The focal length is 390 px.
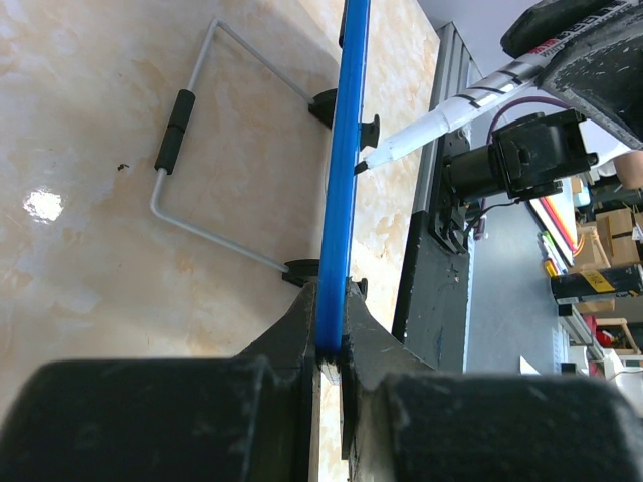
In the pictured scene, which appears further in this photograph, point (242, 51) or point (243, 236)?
point (242, 51)

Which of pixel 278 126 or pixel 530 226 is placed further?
pixel 530 226

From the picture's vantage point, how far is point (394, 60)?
0.466 metres

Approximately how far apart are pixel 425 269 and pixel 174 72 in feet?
0.989

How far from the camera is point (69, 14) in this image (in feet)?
0.648

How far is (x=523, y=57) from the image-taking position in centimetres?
12.1

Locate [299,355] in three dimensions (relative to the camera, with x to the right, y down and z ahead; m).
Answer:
(-0.006, 0.024, 0.083)

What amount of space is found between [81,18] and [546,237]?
0.844 meters

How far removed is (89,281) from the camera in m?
0.184

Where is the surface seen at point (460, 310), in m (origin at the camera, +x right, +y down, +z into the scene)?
(0.159, 0.082, 0.463)

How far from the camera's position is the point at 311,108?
0.323 m

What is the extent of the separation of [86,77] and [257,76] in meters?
0.121

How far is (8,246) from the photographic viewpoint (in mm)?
163

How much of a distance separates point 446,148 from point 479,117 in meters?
0.185

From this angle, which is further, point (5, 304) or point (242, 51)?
point (242, 51)

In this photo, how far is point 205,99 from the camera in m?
0.250

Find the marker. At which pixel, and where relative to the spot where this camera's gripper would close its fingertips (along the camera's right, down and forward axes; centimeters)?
[452, 112], offset (3.9, -6.0, -2.5)

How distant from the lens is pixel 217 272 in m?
0.236
